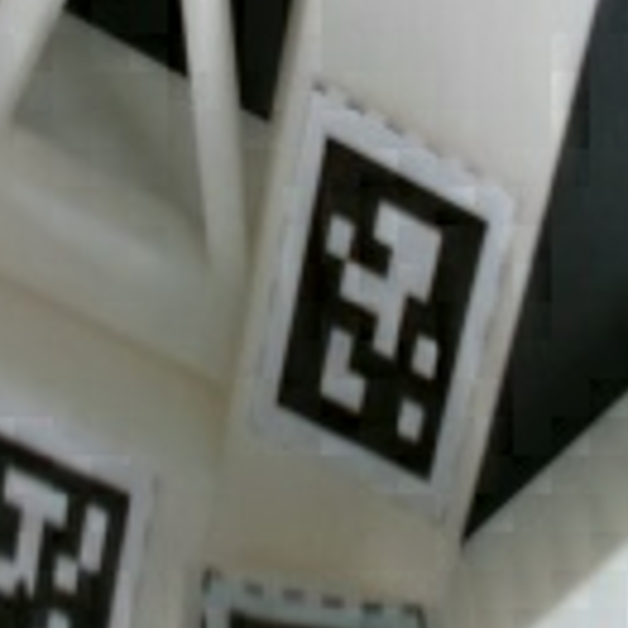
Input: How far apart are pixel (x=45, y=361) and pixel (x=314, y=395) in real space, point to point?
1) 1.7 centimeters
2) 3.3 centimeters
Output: 2
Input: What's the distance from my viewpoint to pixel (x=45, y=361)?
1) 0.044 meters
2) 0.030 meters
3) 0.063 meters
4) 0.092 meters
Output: 4
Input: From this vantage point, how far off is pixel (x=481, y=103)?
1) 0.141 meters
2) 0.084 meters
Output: 2
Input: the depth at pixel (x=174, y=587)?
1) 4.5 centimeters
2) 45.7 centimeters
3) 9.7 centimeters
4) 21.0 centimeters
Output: 3
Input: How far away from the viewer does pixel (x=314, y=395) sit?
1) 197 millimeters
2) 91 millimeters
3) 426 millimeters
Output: 2
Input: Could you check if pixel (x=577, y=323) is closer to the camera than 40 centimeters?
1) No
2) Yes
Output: 2
